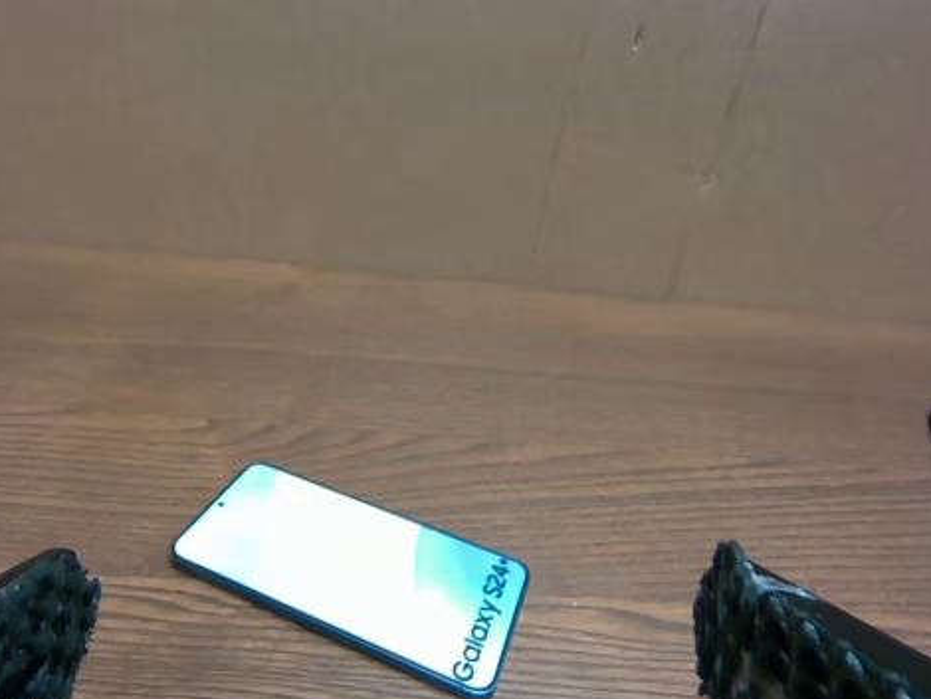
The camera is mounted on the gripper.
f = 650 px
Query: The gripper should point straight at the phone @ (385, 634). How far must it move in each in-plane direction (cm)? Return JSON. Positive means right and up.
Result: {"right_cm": -0.7, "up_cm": -15.2}
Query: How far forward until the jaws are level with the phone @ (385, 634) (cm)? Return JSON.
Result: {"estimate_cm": 12.1}
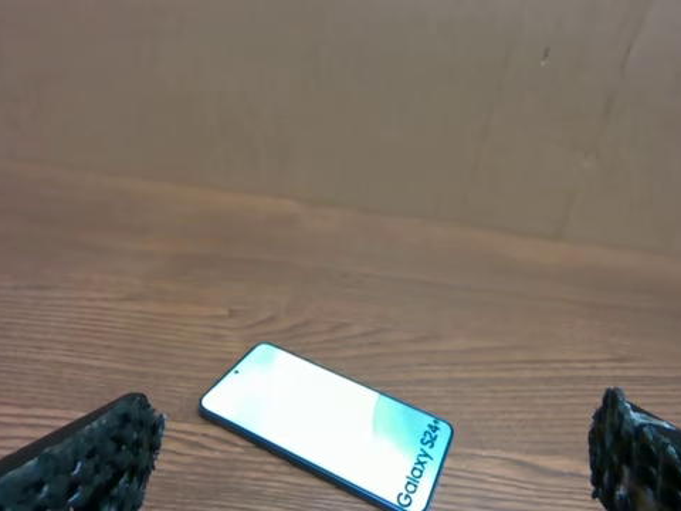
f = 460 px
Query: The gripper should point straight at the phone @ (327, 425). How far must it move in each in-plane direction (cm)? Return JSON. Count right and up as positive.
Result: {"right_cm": -3.5, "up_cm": -15.6}
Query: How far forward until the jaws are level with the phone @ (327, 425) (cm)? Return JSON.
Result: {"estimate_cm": 14.7}
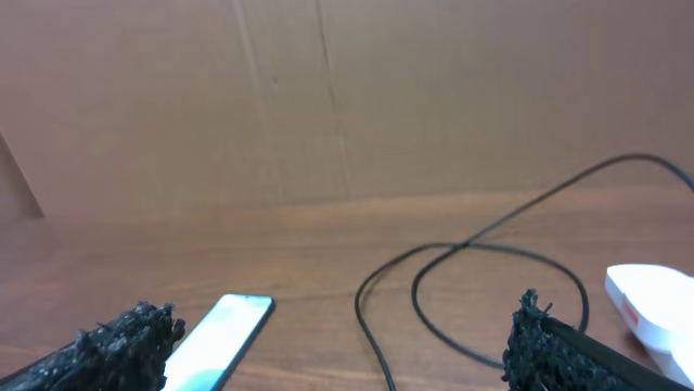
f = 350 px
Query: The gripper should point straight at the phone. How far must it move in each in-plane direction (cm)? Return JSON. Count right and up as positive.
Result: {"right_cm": -13.9, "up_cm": -22.5}
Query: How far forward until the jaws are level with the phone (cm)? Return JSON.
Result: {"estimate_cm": 21.5}
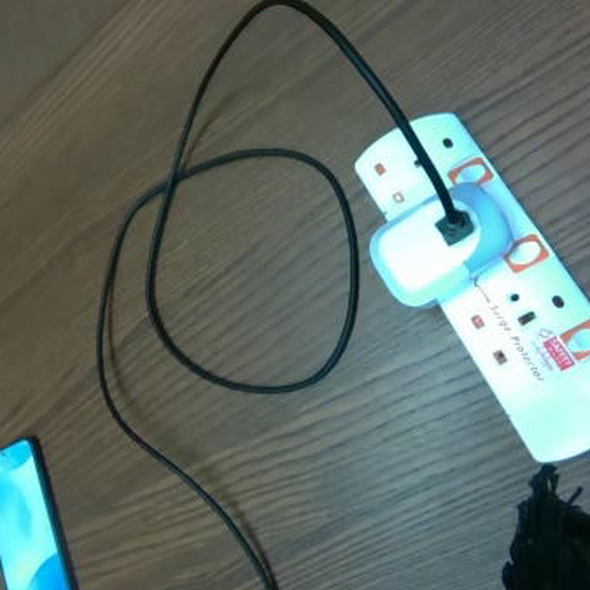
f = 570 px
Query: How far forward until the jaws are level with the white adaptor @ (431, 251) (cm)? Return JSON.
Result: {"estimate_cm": 21.2}
